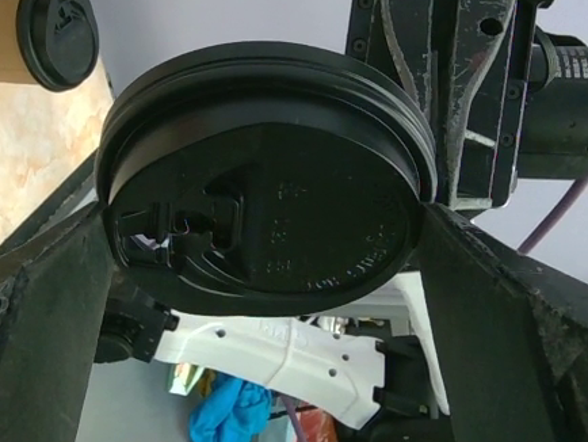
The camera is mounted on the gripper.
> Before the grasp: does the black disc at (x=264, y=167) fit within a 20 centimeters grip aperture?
yes
